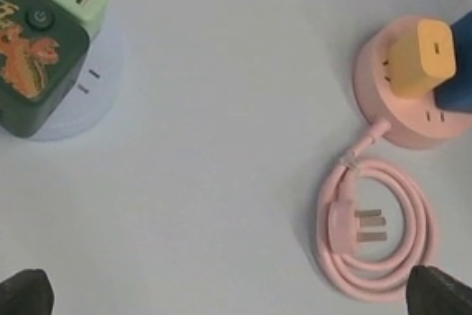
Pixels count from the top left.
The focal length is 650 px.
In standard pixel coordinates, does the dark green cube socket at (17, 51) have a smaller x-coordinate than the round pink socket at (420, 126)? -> Yes.
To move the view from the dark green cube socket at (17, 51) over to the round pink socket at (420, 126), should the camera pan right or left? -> Right.
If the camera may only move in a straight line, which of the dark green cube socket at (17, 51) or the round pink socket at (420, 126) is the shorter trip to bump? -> The dark green cube socket.
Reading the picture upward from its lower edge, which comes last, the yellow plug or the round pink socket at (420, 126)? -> The yellow plug.
